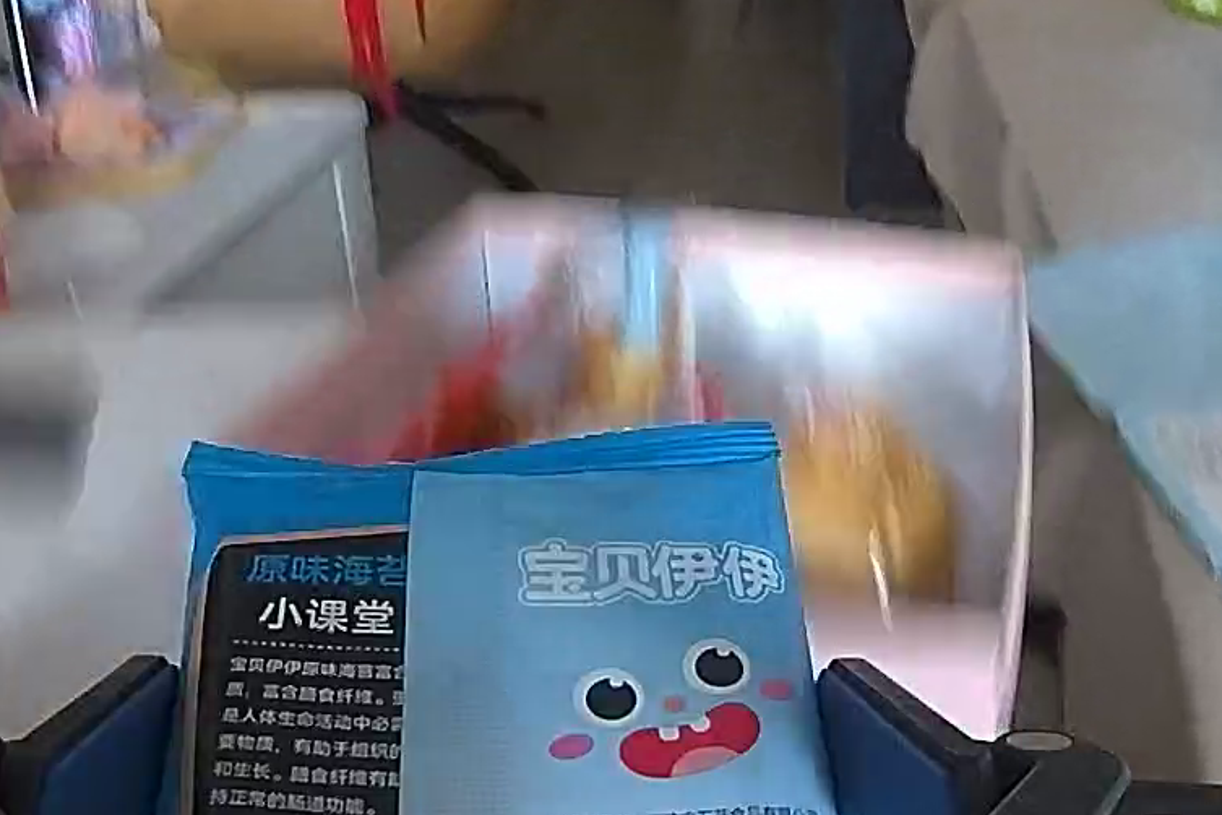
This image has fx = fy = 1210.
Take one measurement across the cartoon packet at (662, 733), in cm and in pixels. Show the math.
True size ≈ 4.5 cm
Edge pixels: (404, 726), (821, 738)
Size in pixels = √((821 − 404)² + (738 − 726)²) = 417 px
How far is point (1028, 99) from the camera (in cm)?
102.1
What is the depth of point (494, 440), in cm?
31.4
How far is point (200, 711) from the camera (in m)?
0.128
